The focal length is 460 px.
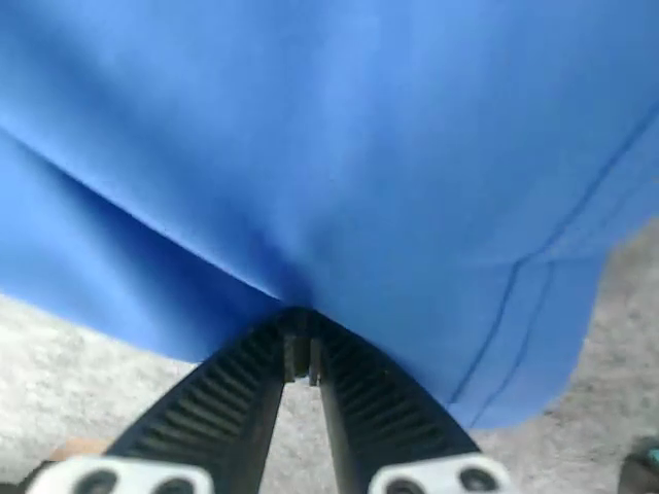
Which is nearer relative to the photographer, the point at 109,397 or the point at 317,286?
the point at 317,286

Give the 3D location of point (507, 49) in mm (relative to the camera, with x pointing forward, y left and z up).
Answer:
(77, -28, 33)

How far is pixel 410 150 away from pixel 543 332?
64 mm

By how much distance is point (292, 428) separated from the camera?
0.563 ft

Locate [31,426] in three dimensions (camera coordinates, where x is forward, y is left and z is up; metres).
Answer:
(0.214, 0.142, -0.083)

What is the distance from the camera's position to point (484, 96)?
8.3 cm

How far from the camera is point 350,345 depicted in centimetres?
11.4

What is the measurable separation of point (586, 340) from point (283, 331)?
78 mm

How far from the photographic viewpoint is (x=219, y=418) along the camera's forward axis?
8.9 centimetres

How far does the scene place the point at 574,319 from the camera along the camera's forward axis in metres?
0.12

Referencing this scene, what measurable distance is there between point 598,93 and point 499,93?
16mm

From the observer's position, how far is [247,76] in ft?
0.29

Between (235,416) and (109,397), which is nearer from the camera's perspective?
(235,416)

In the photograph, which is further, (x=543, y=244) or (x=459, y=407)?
(x=459, y=407)

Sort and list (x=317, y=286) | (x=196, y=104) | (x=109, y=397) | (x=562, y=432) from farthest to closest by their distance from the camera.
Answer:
(x=109, y=397)
(x=562, y=432)
(x=317, y=286)
(x=196, y=104)

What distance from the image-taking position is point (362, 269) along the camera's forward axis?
0.11 m

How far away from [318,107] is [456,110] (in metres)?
0.03

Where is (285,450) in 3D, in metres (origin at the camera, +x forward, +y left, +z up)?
(0.181, 0.021, -0.079)

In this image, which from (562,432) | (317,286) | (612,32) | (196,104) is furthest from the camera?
(562,432)

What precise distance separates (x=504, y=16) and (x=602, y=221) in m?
0.05

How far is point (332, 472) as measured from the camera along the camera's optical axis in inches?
7.25

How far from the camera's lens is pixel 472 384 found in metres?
0.13
